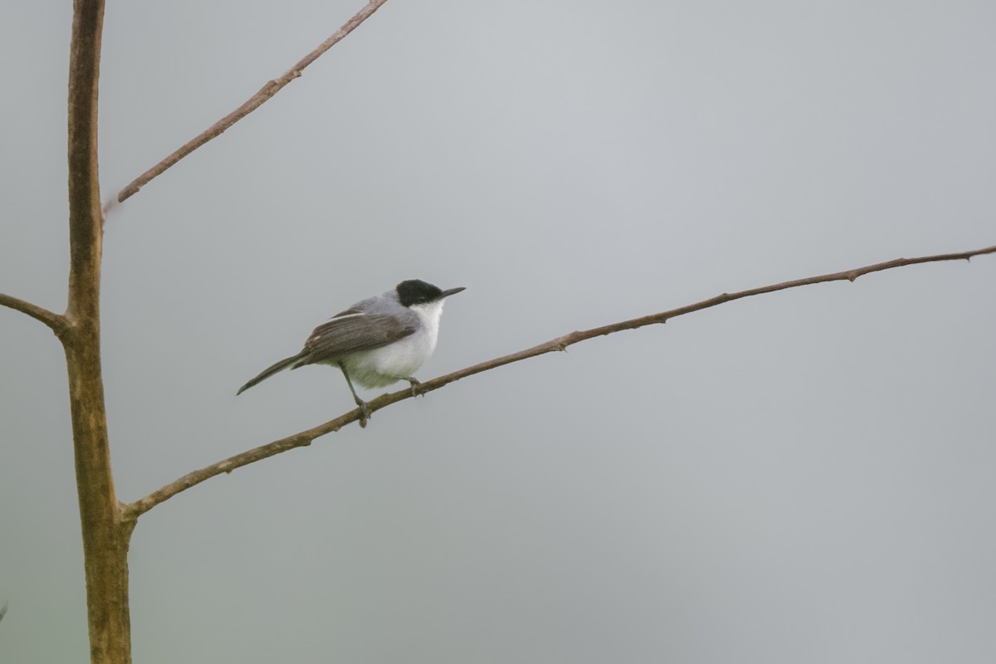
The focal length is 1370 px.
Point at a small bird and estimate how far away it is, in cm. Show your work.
Location: (375, 339)
Endpoints: (236, 394), (463, 289)
Span in the image = √((463 - 236)² + (394 - 289)²) = 250 px
Actual span ≈ 10.3 cm
Distance from the camera = focal length · actual span / span in the image = 1370 · 10.3 / 250 = 56.4 cm
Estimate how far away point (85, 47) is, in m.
0.378
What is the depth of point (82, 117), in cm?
38.0
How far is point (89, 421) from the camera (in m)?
0.384
